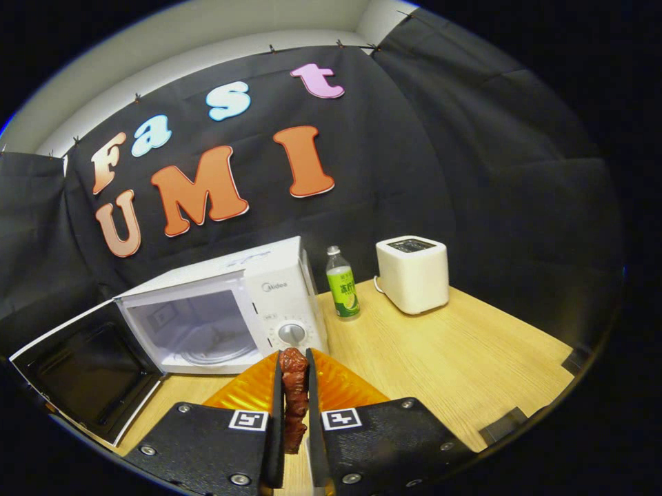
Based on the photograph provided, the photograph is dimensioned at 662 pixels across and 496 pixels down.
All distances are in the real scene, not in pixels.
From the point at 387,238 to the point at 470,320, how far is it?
0.445 metres

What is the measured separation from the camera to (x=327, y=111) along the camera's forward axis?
2.113ft

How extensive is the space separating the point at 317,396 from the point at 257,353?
345mm

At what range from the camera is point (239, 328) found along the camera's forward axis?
45.6cm

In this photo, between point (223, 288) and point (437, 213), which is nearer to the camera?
point (223, 288)

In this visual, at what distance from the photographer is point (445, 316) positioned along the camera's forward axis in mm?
411

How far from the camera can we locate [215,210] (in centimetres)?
63.8

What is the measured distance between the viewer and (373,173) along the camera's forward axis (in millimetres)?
702

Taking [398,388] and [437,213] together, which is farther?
[437,213]

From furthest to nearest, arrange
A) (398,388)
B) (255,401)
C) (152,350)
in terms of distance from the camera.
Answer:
(152,350) → (398,388) → (255,401)

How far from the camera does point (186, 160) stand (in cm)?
58.7

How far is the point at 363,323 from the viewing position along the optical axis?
0.479 metres

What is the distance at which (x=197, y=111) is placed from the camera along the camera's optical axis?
22.01 inches

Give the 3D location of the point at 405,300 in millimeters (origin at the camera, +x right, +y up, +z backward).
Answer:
(165, -123, -439)

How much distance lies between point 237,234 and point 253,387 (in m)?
0.661

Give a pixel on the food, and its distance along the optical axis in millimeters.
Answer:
(294, 393), 84 millimeters

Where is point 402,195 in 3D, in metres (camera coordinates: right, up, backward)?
(0.258, 0.209, -0.726)

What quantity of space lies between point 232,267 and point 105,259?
0.855 m
